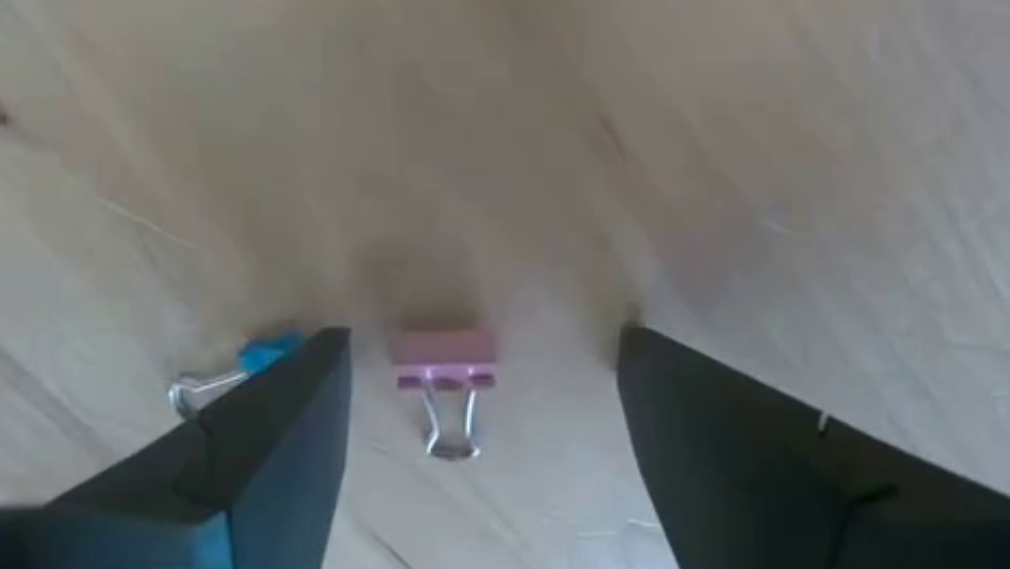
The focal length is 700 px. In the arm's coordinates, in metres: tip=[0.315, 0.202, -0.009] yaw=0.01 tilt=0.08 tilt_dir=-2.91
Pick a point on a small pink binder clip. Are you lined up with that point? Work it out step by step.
Small pink binder clip: at (440, 378)
Going straight down, the gripper lands at: (507, 360)
Error right in the image ~ -0.010 m
Error up in the image ~ 0.000 m
Image right, in the arm's axes = (cos(yaw), sin(yaw)) = (cos(0.01), sin(0.01)) = (1.000, 0.010)
Image up, in the arm's axes = (-sin(yaw), cos(yaw)) = (-0.010, 1.000)
Move = error right * image right + error up * image up = -0.010 * (1.000, 0.010) + 0.000 * (-0.010, 1.000) = (-0.010, 0.000) m
New position = tip + move = (0.315, 0.202) + (-0.010, 0.000) = (0.305, 0.202) m
Distance to move = sqrt((-0.010)**2 + 0.000**2) = 0.010 m
Lined up (within 0.02 m)? 0.010 < 0.02, so yes
